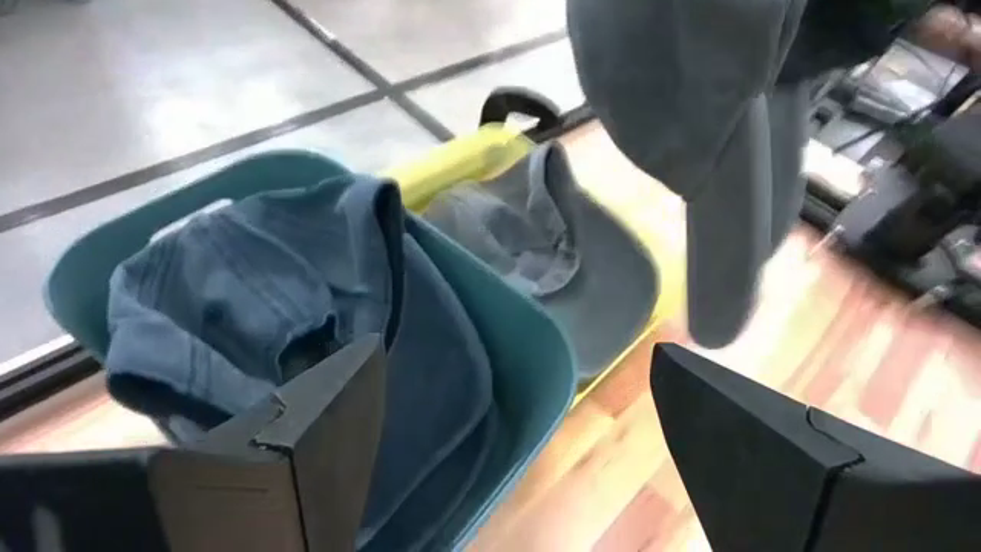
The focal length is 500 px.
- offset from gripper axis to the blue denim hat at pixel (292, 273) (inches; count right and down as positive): -5, 2
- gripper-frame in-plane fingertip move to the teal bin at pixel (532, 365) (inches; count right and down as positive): 1, 4
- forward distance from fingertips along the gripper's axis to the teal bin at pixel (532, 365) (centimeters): 18
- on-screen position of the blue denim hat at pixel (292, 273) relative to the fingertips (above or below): above
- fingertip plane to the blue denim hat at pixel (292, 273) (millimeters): 199
